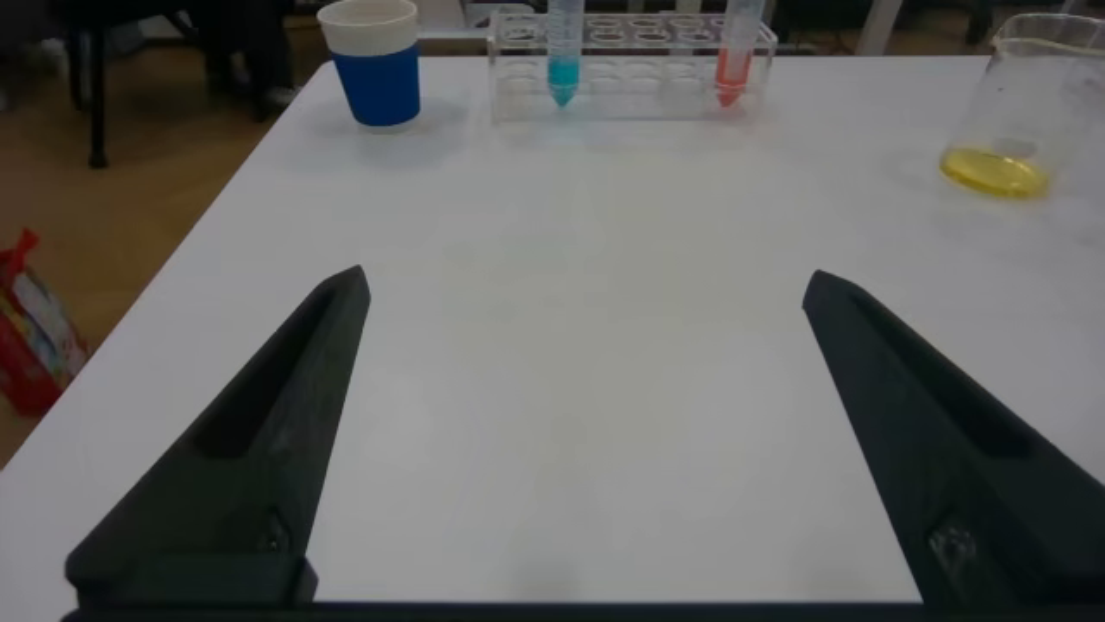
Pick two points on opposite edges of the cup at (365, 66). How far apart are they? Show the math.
Actual size ≈ 6.4 cm
Endpoints: (335, 67), (416, 65)
Apparent size = √((416 - 335)² + (67 - 65)²) = 81 px
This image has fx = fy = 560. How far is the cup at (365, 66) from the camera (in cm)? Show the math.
Depth = focal length × actual size / apparent size = 560 × 6.4 / 81 = 44.2 cm
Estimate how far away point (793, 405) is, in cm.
27.5
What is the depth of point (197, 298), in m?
0.332
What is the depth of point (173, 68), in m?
2.536
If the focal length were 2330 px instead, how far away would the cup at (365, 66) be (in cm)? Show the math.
Depth = focal length × actual size / apparent size = 2330 × 6.4 / 81 = 184.1 cm
